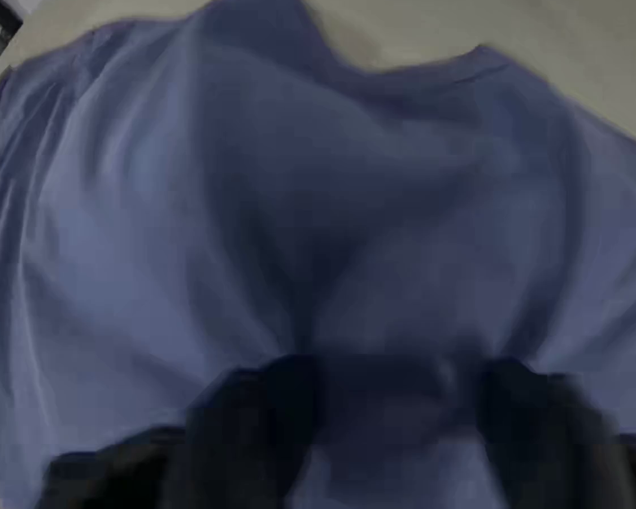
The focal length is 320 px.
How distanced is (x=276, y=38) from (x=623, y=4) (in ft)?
1.263

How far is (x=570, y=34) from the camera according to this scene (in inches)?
6.02

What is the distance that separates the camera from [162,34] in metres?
0.197

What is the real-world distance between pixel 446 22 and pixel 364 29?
57mm

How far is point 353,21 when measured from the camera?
169 mm

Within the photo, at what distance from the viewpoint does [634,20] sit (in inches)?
6.06

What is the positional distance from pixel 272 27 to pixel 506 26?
6.54 inches

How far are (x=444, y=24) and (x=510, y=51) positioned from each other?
0.048m

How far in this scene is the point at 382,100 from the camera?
0.165 metres

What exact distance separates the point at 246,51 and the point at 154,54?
0.080 metres

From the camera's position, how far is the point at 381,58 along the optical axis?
0.532ft

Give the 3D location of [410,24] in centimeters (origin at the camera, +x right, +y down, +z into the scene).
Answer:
(5.1, -14.9, 16.4)

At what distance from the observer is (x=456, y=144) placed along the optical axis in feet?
0.523

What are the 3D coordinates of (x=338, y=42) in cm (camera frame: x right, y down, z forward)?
(0.6, -13.1, 17.1)

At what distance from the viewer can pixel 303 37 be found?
0.180 metres

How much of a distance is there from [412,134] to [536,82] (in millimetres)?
97

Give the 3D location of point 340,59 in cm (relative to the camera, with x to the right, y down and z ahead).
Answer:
(0.8, -11.8, 17.1)

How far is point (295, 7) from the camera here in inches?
7.26
